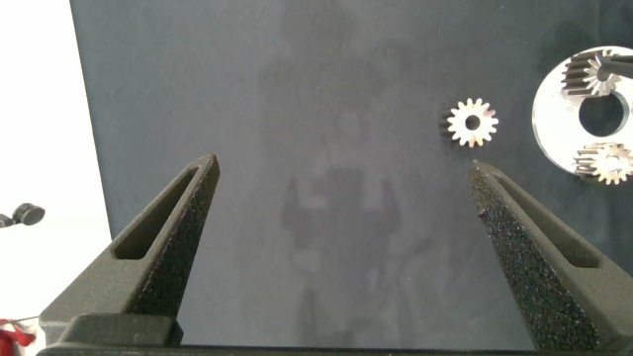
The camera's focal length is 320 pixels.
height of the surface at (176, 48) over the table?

The surface at (176, 48) is 0.0 in above the table.

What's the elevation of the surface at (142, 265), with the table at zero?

Relative to the table, the height of the surface at (142, 265) is 12.0 in.

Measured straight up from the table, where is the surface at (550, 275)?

Relative to the table, the height of the surface at (550, 275) is 11.6 in.

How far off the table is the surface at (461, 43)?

Measured up from the table, the surface at (461, 43) is at 0.0 in.

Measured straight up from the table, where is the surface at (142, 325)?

The surface at (142, 325) is 12.4 in above the table.

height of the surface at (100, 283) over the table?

Relative to the table, the height of the surface at (100, 283) is 12.2 in.

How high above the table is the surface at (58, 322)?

The surface at (58, 322) is 12.5 in above the table.

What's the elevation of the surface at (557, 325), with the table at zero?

Measured up from the table, the surface at (557, 325) is at 11.7 in.

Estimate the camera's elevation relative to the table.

The camera is 14.7 in above the table.

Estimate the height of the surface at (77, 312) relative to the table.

Measured up from the table, the surface at (77, 312) is at 12.4 in.

